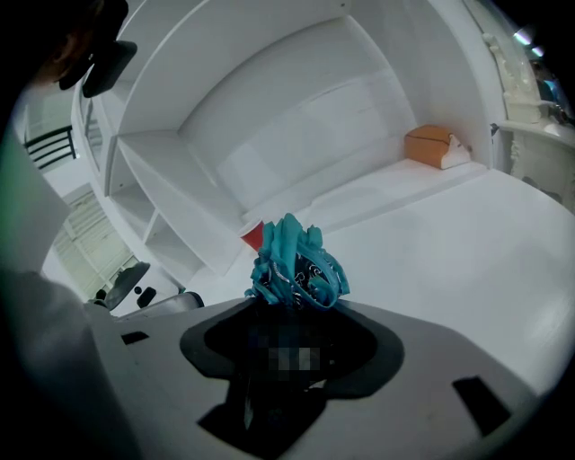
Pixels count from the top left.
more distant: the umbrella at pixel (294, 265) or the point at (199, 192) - The point at (199, 192).
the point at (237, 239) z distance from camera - 47.0 centimeters.
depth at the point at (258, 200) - 49.0 centimeters.
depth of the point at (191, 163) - 38.9 centimeters.
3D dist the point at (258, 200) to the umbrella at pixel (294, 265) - 44.1 centimeters.
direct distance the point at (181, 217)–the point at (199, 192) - 11.7 centimeters.
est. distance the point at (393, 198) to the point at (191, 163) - 60.2 centimeters.
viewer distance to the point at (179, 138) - 35.7 centimeters.
